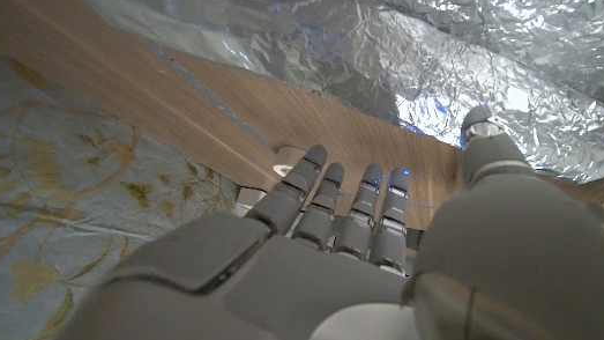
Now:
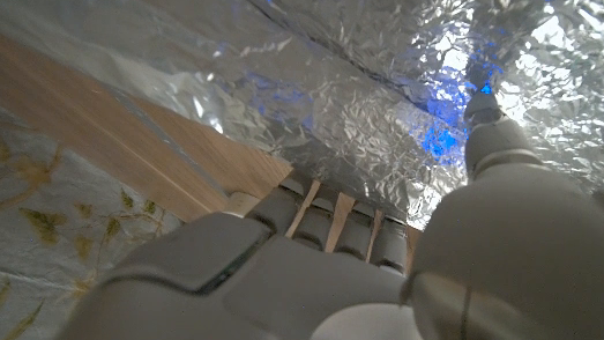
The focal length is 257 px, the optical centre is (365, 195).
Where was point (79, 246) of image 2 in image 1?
[166, 209]
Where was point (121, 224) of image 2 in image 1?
[193, 189]
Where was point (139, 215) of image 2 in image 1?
[203, 181]
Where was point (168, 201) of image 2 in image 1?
[223, 166]
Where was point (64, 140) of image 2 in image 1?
[136, 122]
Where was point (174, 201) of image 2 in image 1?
[229, 165]
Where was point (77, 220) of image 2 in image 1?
[160, 188]
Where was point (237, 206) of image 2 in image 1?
[284, 159]
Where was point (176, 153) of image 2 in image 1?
[229, 117]
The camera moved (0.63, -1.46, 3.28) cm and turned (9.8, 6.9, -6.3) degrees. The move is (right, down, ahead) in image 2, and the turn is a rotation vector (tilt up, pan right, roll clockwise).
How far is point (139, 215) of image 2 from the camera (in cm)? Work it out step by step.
In image 1: (203, 181)
Lens distortion: small
Corrected for the turn = (203, 181) rotated by (-9.8, -6.9, 6.3) degrees = (156, 205)
Parallax in x = 156 - 139 = 17 px
Pixels from centre = 156 - 365 = -209 px
Depth = (focal length × move right - pixels from centre × move ahead) / parallax = (257 × 0.63 - (-209) × 3.28) / 17 = (161.91 - (-685.52)) / 17 = 847.43 / 17 = 49.8 cm
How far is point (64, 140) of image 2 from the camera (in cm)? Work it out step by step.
In image 1: (136, 122)
Lens distortion: small
Corrected for the turn = (136, 122) rotated by (-9.8, -6.9, 6.3) degrees = (94, 134)
Parallax in x = 94 - 64 = 30 px
Pixels from centre = 94 - 365 = -271 px
Depth = (focal length × move right - pixels from centre × move ahead) / parallax = (257 × 0.63 - (-271) × 3.28) / 30 = (161.91 - (-888.88)) / 30 = 1050.79 / 30 = 35.0 cm
